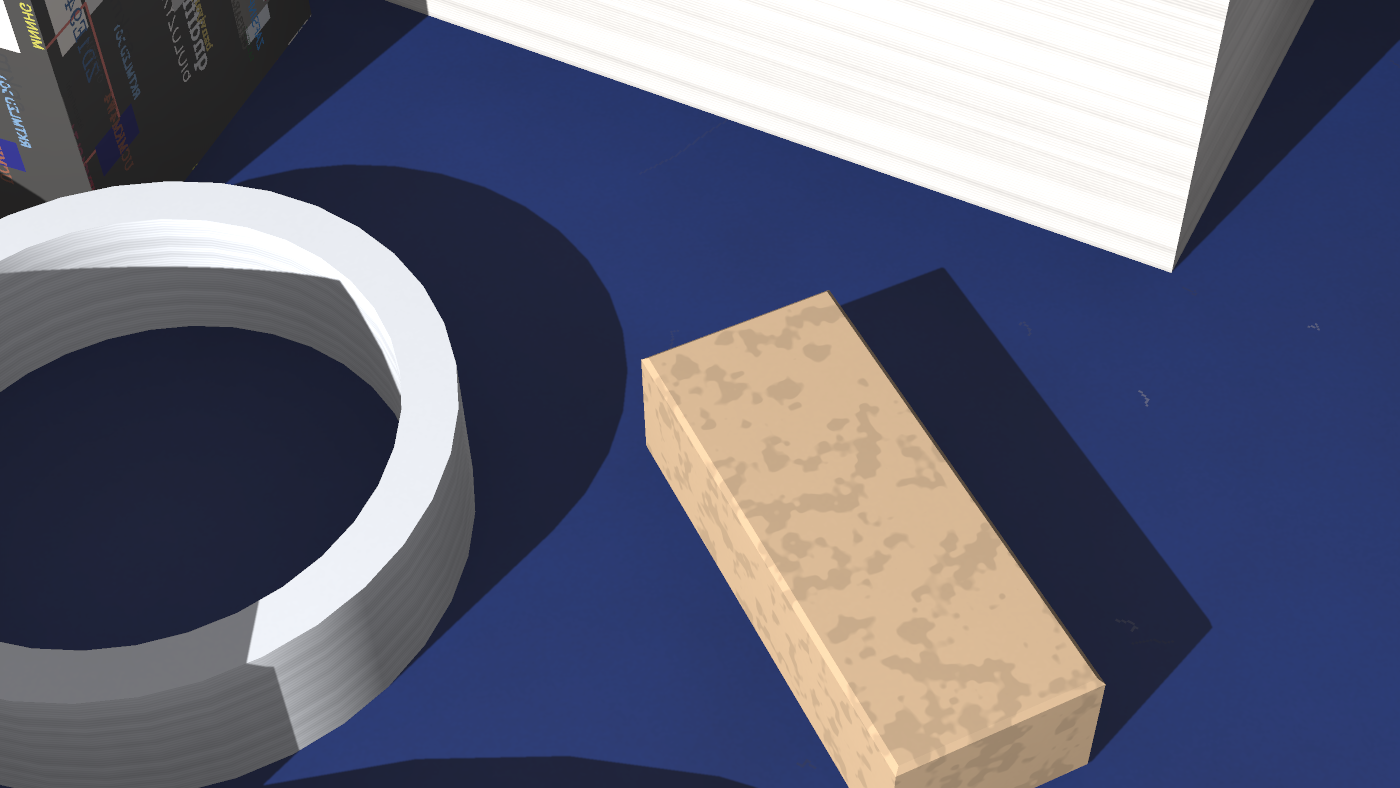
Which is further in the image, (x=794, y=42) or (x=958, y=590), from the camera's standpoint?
(x=794, y=42)

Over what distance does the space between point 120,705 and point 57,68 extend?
0.100m

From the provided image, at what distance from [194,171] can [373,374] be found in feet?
0.197

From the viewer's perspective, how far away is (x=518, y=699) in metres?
0.305

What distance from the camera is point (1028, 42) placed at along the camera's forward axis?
0.333 m

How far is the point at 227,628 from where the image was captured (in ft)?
0.933

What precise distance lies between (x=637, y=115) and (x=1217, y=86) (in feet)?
0.329

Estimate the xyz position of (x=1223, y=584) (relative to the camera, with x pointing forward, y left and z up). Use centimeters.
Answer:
(31.5, -7.4, -2.7)

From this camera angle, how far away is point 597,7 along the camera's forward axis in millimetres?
373

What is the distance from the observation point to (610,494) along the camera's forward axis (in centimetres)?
32.7

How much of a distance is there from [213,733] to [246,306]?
3.16 inches

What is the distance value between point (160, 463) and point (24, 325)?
0.030m

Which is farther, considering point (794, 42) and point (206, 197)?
point (794, 42)

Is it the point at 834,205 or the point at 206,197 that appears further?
the point at 834,205

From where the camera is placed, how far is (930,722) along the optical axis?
0.277 meters

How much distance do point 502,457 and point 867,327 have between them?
0.199 ft

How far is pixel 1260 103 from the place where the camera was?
0.377 m

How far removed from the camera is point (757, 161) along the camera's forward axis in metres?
0.371

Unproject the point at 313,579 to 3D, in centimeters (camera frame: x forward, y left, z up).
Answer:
(28.9, 5.0, -2.4)

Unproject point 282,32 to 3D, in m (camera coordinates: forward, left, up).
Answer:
(0.387, 0.072, 0.063)

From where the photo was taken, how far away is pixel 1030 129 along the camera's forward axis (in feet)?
1.134

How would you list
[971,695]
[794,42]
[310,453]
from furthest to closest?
[794,42], [310,453], [971,695]

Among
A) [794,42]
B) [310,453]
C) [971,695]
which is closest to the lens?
[971,695]
